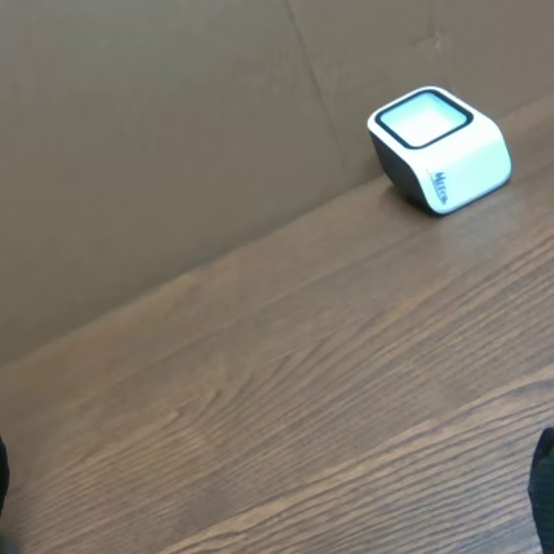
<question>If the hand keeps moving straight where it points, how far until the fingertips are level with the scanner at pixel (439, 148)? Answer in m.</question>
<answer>0.399 metres</answer>
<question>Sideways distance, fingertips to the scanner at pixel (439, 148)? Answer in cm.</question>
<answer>right 16.6 centimetres</answer>
